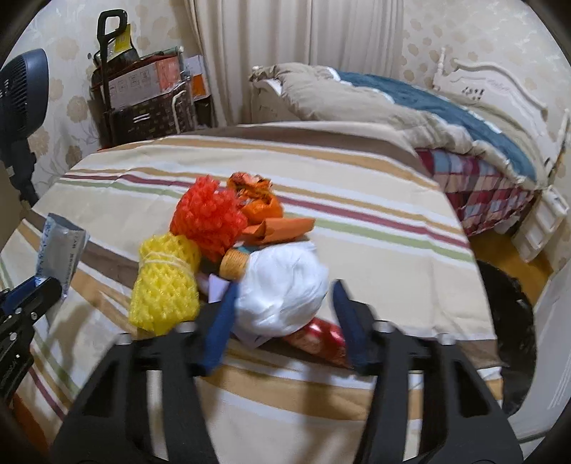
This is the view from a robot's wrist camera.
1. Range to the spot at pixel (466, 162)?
43.9cm from the camera.
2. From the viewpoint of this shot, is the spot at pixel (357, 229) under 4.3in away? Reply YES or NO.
NO
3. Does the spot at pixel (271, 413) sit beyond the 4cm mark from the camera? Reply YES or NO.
YES
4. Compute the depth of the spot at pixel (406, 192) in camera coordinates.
About 24.6cm from the camera.
